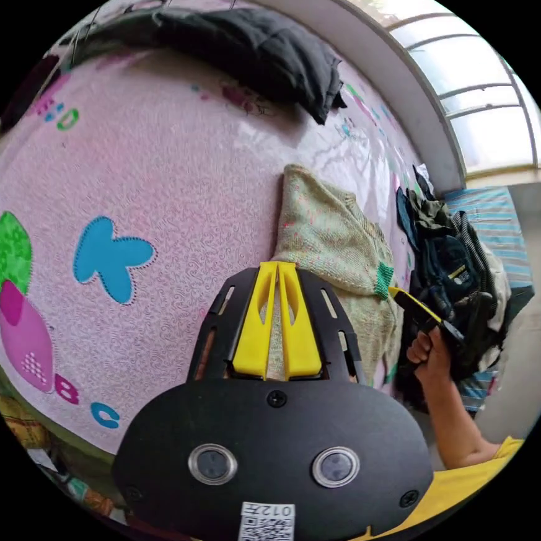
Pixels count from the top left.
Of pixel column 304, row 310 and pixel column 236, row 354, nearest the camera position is pixel column 236, row 354.
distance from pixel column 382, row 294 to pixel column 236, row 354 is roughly 36.4 cm
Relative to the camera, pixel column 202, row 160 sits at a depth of 18.0 cm.
